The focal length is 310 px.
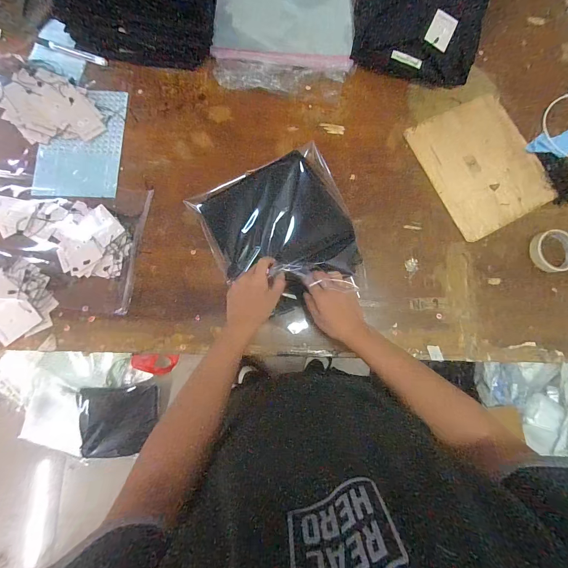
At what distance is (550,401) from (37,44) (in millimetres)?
1749

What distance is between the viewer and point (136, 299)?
60.2 centimetres

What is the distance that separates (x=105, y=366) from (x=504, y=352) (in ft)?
4.06

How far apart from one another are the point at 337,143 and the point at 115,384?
1.16m

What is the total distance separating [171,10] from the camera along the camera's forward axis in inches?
22.35

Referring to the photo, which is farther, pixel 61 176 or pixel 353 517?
pixel 61 176

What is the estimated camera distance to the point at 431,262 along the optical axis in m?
0.64

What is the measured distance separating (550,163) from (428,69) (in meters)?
0.35

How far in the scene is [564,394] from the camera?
109.0 centimetres

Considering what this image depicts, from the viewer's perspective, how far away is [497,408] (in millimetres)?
1089

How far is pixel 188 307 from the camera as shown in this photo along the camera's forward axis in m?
0.61

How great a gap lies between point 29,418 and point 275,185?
1303 millimetres

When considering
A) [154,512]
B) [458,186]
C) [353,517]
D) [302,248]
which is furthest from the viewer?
[458,186]

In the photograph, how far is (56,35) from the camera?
626mm

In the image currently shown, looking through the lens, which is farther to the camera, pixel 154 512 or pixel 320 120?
pixel 320 120

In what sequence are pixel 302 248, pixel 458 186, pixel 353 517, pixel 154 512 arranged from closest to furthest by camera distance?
pixel 353 517 < pixel 154 512 < pixel 302 248 < pixel 458 186

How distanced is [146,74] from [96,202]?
0.955 ft

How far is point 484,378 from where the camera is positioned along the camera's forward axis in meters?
1.12

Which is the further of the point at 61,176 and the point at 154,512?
the point at 61,176

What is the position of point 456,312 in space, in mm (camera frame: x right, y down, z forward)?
(356, 55, 630)

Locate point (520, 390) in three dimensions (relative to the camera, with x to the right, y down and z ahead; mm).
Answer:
(827, 367, 1079)

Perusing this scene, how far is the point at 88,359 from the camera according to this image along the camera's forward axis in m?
1.19

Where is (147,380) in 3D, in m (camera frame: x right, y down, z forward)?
(-0.532, 0.371, 1.282)
